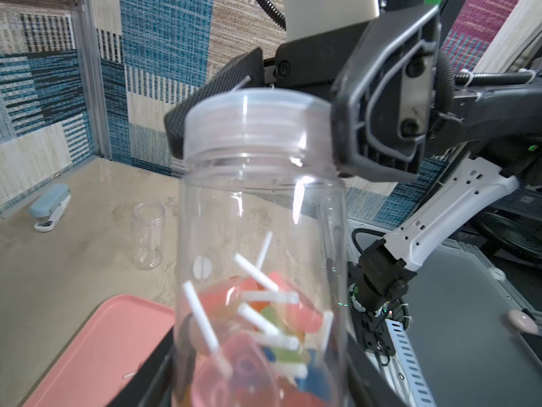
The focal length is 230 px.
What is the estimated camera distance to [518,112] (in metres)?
0.244

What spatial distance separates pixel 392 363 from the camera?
42.2 centimetres

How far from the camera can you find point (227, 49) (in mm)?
533

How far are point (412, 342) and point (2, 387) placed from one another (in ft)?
2.088

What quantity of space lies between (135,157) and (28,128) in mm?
258

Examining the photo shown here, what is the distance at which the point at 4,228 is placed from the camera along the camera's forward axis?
0.410m

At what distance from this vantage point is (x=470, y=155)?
0.376 meters

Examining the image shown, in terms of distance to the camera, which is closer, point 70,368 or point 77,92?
point 70,368

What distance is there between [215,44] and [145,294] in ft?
1.738

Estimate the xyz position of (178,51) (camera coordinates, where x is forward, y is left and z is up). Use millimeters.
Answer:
(538, 228, 350)

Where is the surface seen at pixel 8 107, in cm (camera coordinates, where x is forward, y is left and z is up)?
(41.3, 51.1, 17.5)

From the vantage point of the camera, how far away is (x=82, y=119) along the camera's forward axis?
1.925ft

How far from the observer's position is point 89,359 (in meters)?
0.306

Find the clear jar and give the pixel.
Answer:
(262, 211)

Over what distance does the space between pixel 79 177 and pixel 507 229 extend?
1627mm

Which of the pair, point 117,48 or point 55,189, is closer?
point 55,189

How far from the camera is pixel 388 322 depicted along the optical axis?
0.478 metres

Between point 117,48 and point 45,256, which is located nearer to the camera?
point 45,256
